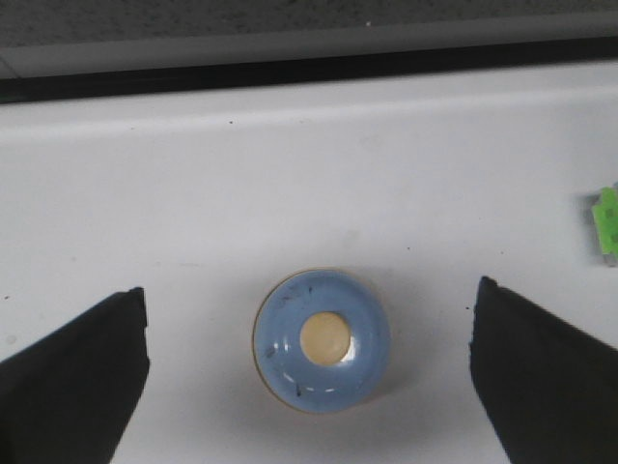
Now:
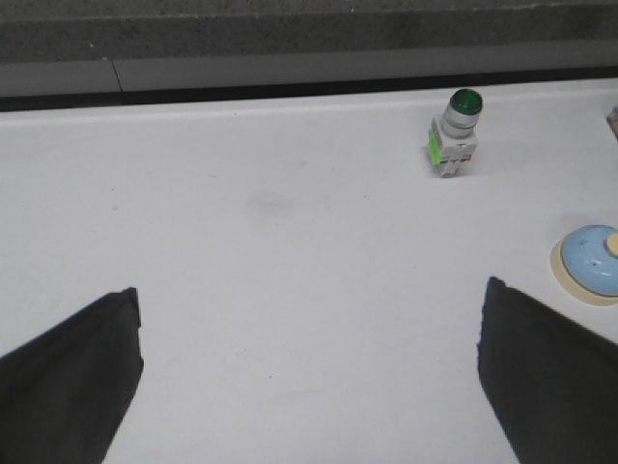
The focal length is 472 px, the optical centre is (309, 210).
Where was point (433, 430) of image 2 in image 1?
out of view
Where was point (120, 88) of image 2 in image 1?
[16, 74]
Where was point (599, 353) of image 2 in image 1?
on the gripper
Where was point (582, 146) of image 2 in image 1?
out of view
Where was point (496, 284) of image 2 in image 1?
on the gripper
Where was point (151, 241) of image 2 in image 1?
hidden
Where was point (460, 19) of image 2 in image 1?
out of view
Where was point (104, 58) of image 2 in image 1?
out of view
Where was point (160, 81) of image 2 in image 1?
[84, 63]
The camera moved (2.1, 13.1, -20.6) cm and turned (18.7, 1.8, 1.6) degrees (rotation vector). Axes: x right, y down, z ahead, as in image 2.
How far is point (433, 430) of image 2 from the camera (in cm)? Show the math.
In image 1: out of view, so can't triangulate
Estimated depth: about 31.3 cm
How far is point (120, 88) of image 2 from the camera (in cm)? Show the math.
In image 1: (16, 74)
Lens distortion: small
Corrected for the turn = (16, 74) rotated by (-18.7, -1.8, -1.6) degrees = (5, 239)
Parallax in y = 239 - 88 = 151 px
Pixels from centre = 239 - 210 = 29 px
Depth = (focal length * move down - pixels from centre * move ahead) / parallax = (472 * 13.1 - 29 * (-20.6)) / 151 = (6183.2 - (-597.4)) / 151 = 6780.6 / 151 = 44.9 cm
